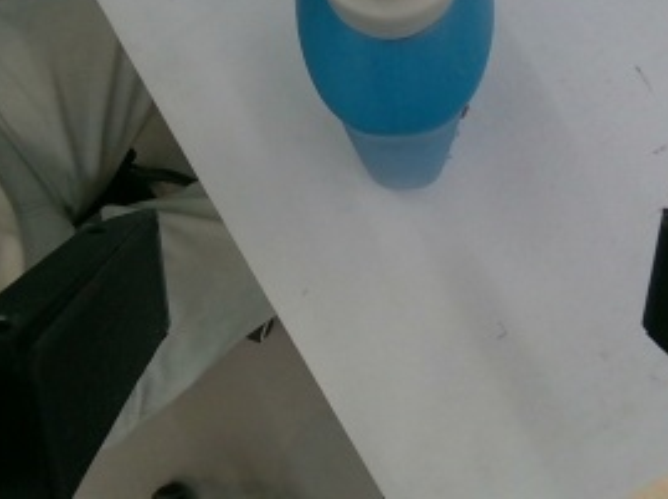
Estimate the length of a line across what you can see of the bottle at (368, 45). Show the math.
Physical size ≈ 4.9 cm
Endpoints: (301, 45), (490, 45)
Size in the image = 490 - 301 = 189 px
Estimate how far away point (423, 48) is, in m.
0.128
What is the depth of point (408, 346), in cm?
29.2
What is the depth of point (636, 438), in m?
0.277
